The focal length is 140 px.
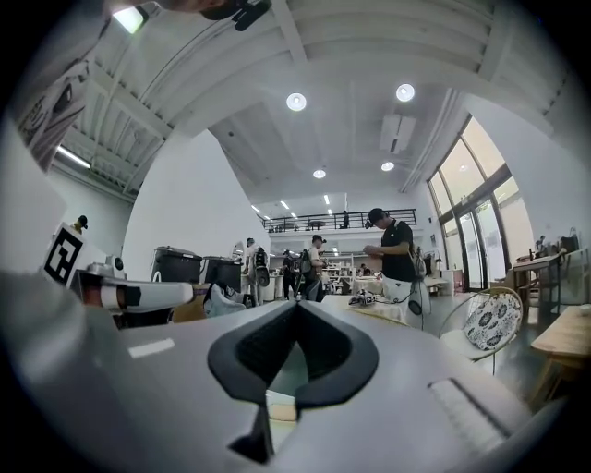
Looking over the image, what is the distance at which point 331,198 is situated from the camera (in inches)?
286.97

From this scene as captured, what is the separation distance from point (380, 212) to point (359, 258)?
545.6 centimetres

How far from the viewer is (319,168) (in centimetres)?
622.3

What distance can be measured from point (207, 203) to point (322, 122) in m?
4.611

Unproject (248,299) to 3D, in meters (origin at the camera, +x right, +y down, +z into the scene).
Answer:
(-0.629, 0.835, 1.577)

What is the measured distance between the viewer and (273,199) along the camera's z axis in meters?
7.243

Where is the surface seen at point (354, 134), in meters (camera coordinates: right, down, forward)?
(2.025, -3.646, 4.338)

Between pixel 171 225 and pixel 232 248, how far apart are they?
163.6 centimetres

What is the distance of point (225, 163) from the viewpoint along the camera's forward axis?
3.010m

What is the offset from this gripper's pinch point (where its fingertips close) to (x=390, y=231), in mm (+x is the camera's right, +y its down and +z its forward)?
(895, -65, 1117)

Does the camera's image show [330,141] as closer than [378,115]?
No

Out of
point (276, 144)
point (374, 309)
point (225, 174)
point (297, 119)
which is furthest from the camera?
point (276, 144)

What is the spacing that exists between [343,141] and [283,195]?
12.744 feet

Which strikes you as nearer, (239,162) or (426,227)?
(426,227)

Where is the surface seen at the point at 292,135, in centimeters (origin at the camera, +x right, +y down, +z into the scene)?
(-28.5, -385.8, 485.3)

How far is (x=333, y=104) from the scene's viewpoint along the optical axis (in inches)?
135.54

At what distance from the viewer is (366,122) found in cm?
374.9

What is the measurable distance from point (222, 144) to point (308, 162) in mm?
4083

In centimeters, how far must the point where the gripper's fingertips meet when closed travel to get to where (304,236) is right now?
623.0

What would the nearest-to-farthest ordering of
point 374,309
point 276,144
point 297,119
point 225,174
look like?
point 374,309
point 225,174
point 297,119
point 276,144

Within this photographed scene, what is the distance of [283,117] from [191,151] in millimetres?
3948

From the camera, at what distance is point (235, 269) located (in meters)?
2.250

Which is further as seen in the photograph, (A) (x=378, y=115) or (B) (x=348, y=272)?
(B) (x=348, y=272)

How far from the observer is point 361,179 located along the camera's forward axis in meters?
6.312

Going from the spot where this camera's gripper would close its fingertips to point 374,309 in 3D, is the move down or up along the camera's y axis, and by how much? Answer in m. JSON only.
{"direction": "down", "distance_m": 0.509}

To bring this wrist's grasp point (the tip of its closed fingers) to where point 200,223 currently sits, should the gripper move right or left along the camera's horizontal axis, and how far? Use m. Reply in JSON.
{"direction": "left", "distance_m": 1.768}

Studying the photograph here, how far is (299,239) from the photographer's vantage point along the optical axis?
6.388 m
